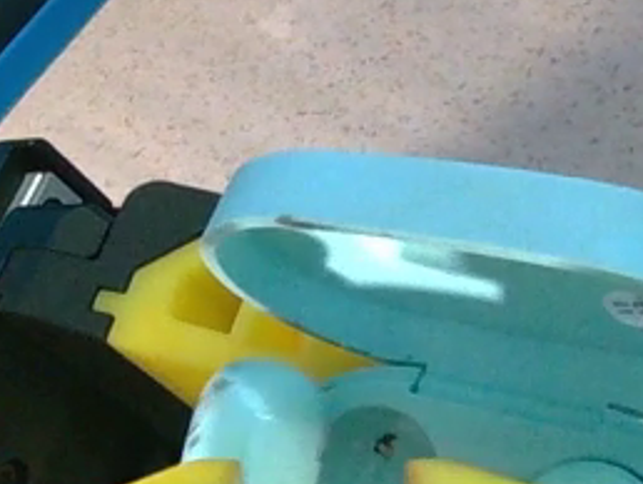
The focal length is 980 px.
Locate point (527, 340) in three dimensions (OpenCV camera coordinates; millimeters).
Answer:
(24, 11, 114)

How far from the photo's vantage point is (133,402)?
0.15 metres

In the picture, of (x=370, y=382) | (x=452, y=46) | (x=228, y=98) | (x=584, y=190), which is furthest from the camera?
(x=228, y=98)

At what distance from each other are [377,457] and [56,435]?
55mm

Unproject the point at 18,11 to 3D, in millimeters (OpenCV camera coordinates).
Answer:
(-225, -171, 709)

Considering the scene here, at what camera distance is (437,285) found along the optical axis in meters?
0.11

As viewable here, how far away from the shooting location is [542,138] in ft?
1.50

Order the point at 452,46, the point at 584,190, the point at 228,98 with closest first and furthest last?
the point at 584,190 → the point at 452,46 → the point at 228,98

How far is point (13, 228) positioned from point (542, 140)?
34.7 centimetres

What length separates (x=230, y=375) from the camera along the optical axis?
0.10 meters

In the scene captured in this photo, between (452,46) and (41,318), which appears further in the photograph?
(452,46)

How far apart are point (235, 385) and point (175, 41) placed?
53.5cm

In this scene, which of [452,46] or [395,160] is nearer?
[395,160]

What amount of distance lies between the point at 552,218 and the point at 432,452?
41 mm

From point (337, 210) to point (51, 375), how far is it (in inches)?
3.00

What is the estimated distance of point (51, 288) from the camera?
0.14m

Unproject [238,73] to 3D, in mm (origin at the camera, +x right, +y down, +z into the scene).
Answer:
(-49, -100, 571)

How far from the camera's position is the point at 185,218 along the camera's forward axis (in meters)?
0.14

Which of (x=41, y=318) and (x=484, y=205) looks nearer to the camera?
(x=484, y=205)

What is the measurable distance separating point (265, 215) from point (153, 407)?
0.07 m

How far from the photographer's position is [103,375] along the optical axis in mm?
143

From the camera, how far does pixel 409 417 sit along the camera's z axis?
4.38 inches

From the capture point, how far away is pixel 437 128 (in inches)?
19.15
